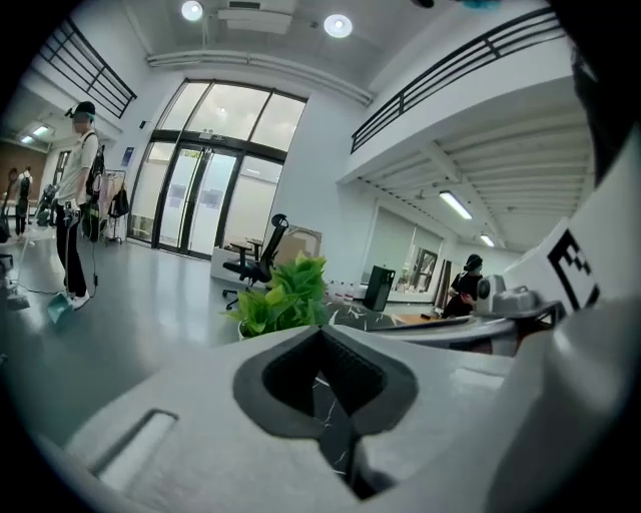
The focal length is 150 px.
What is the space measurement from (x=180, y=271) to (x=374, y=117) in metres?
4.552

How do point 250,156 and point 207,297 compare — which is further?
point 250,156

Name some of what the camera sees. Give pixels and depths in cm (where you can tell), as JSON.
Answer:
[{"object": "plant", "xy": [282, 299]}, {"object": "black office chair", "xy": [256, 266], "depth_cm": 164.1}, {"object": "person", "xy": [75, 199]}]

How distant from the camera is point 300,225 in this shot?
3.082m

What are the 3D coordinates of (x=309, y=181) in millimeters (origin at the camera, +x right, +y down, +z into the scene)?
(-219, -1526, 2991)

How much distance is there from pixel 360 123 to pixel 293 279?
172.35 inches

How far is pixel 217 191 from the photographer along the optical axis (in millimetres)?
2729

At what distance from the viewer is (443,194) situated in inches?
78.42

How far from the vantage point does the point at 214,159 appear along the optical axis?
256.3 cm

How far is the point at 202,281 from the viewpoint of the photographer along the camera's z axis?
201.8cm

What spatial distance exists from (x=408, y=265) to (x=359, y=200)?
267.5cm

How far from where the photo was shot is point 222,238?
115.14 inches

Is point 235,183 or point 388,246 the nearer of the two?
point 235,183

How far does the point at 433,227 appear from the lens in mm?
4404

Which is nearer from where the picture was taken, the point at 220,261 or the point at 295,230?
the point at 220,261

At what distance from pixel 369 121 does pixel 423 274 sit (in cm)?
495.5

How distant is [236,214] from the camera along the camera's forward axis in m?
2.945

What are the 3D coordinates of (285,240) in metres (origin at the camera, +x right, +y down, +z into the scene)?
(-0.678, -0.264, 2.919)
